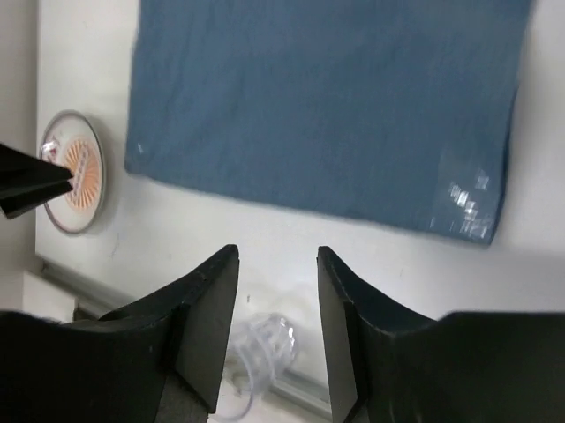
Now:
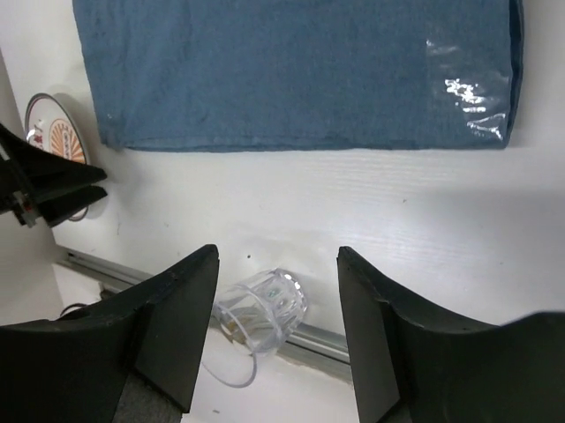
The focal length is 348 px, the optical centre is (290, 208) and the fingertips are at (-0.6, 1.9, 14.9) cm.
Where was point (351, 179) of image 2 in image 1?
[358, 246]
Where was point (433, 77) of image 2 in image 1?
[441, 182]
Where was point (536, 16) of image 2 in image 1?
[518, 148]
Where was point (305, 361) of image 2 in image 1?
[282, 407]
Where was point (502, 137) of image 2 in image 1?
[488, 237]
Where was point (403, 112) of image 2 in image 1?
[414, 202]
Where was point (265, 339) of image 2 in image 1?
[260, 378]
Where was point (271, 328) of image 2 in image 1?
[266, 367]
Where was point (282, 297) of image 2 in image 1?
[274, 341]
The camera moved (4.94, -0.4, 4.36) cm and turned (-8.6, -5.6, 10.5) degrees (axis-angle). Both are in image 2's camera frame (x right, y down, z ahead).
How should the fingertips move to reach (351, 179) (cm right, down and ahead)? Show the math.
Same point in image 1: (358, 246)
Lens distortion: small
With the camera's turn undone = (358, 246) rotated by (8.6, 5.6, -10.5) degrees = (395, 178)
Parallax in x = 395 − 351 = 44 px
Pixels from centre = 395 − 290 = 105 px
Depth = (focal length × move right − pixels from centre × move ahead) / parallax = (348 × 4.94 − 105 × 4.36) / 44 = (1719.12 − 457.8) / 44 = 1261.32 / 44 = 28.7 cm
Right of the camera = (x − centre x) × depth / focal length = (351 − 290) × 28.7 / 348 = 5.0 cm
Down from the camera = (y − centre y) × depth / focal length = (179 − 208) × 28.7 / 348 = -2.4 cm
From the fingertips = (right, down, depth) − fingertips = (5.0, -2.4, 28.7) − (-0.6, 1.9, 14.9) = (5.6, -4.3, 13.8) cm
Would closing now pinch that exact spot? no
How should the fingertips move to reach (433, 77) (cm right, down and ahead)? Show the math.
Same point in image 1: (441, 182)
Lens distortion: small
With the camera's turn undone = (441, 182) rotated by (8.6, 5.6, -10.5) degrees = (476, 93)
Parallax in x = 476 − 433 = 43 px
Pixels from centre = 476 − 290 = 186 px
Depth = (focal length × move right − pixels from centre × move ahead) / parallax = (348 × 4.94 − 186 × 4.36) / 43 = (1719.12 − 810.96) / 43 = 908.16 / 43 = 21.1 cm
Right of the camera = (x − centre x) × depth / focal length = (433 − 290) × 21.1 / 348 = 8.7 cm
Down from the camera = (y − centre y) × depth / focal length = (77 − 208) × 21.1 / 348 = -7.9 cm
From the fingertips = (right, down, depth) − fingertips = (8.7, -7.9, 21.1) − (-0.6, 1.9, 14.9) = (9.3, -9.8, 6.2) cm
Would closing now pinch that exact spot? no
